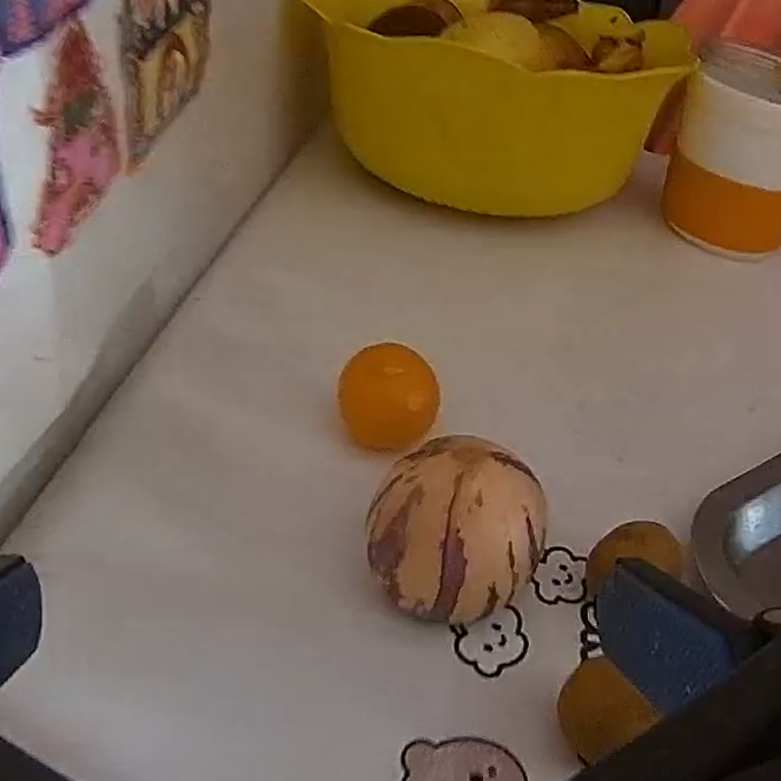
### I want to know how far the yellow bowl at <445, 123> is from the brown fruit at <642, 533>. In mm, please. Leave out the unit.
223

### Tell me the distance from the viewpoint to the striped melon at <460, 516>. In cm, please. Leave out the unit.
20.8

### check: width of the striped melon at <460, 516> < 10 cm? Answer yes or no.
Yes

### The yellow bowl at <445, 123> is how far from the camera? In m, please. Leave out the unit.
0.387

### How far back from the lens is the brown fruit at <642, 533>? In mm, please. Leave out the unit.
229

